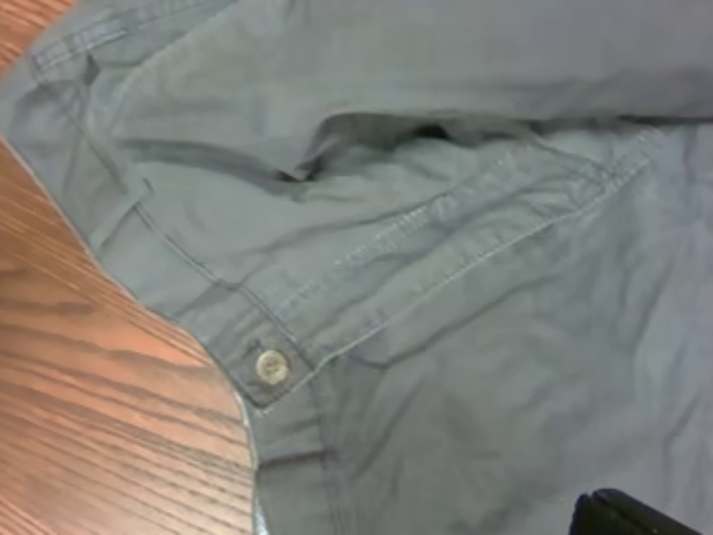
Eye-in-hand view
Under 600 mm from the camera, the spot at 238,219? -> Yes
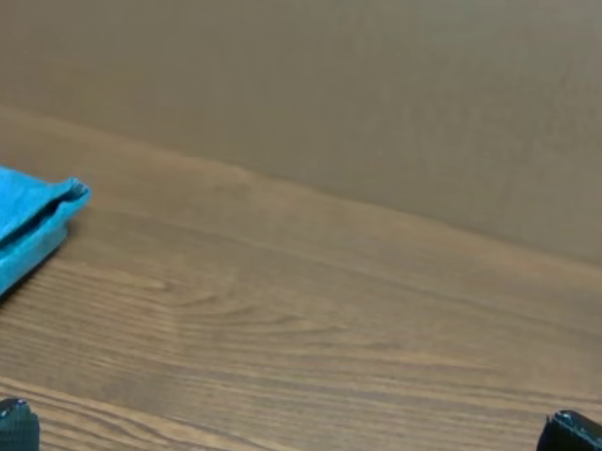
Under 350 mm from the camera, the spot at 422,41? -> No
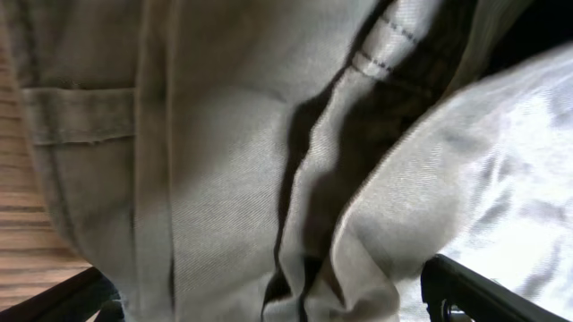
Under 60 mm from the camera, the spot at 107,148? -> No
